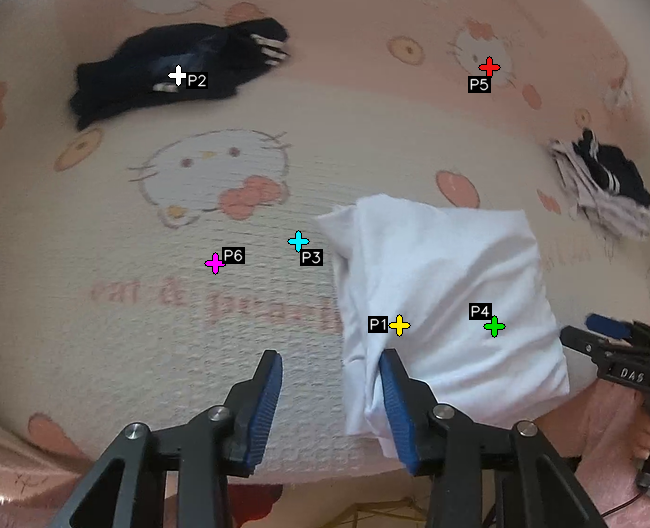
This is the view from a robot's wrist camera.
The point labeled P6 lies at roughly 7.3 inches from the camera.
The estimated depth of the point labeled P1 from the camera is 5.4 inches.
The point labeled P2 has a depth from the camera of 9.1 inches.
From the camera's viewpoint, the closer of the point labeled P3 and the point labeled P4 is the point labeled P4.
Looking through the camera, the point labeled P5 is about 16.7 inches away.
